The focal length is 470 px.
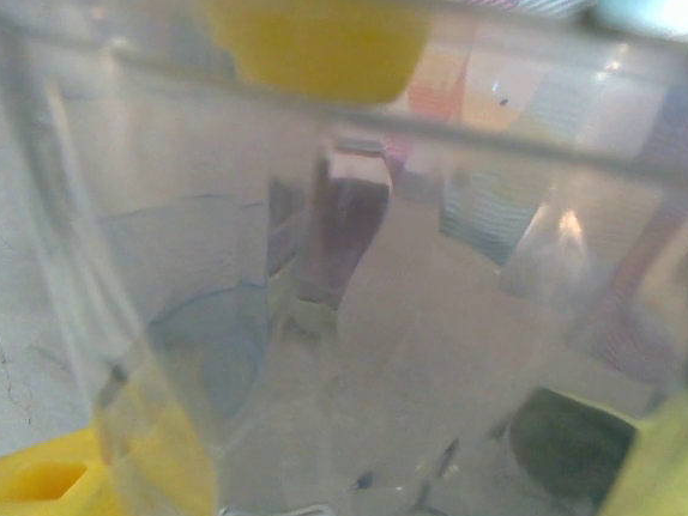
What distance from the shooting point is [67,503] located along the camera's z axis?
61mm

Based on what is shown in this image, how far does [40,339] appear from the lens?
0.341 meters

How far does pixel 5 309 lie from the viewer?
0.349 meters

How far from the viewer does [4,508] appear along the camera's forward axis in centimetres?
6.0

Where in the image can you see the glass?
[357, 269]

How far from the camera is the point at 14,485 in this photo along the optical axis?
0.066 m

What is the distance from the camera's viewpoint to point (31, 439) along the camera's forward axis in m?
0.292

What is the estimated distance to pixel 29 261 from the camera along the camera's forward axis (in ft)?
1.264

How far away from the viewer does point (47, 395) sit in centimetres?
31.4

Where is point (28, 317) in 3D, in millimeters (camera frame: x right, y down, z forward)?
(-234, 44, 350)
